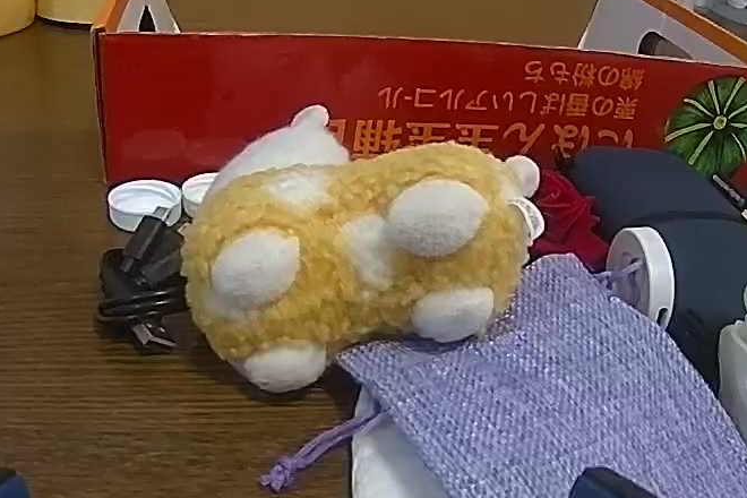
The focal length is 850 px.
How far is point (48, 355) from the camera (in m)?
0.267
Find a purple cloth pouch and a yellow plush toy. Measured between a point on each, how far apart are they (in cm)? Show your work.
Purple cloth pouch: at (573, 387), depth ~ 21.7 cm
Yellow plush toy: at (315, 249), depth ~ 23.0 cm
Difference across the image ~ 7.8 cm
Depth difference = 23.0 - 21.7 = 1.3 cm
Distance = sqrt(difference across the image**2 + depth difference**2) = sqrt(7.8**2 + 1.3**2) = 7.9 cm
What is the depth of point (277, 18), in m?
0.555
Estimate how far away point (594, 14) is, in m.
0.568
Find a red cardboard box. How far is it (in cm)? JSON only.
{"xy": [214, 44], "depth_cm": 33.4}
